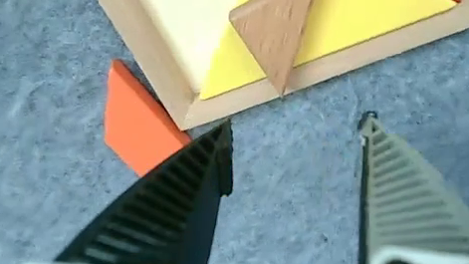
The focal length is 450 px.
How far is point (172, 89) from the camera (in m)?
0.17
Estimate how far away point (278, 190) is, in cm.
19.7
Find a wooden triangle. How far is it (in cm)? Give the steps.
Location: (278, 21)
Edge pixels: (237, 7), (304, 28)
Size in pixels = √((304 - 237)² + (28 - 7)²) = 70 px
True size ≈ 2.2 cm
Distance = focal length · true size / size in pixels = 450 · 2.2 / 70 = 14.1 cm
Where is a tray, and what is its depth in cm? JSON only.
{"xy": [357, 58], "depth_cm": 16.0}
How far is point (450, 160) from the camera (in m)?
0.19
